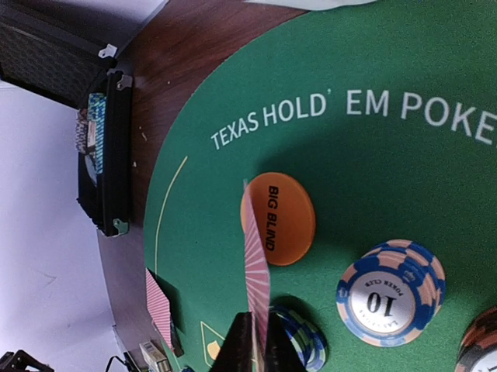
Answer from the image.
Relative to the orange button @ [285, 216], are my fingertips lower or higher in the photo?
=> Lower
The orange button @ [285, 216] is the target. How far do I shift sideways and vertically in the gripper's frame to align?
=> Right 1.4 cm, up 2.1 cm
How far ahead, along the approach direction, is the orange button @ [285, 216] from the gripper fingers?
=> Approximately 4.8 cm
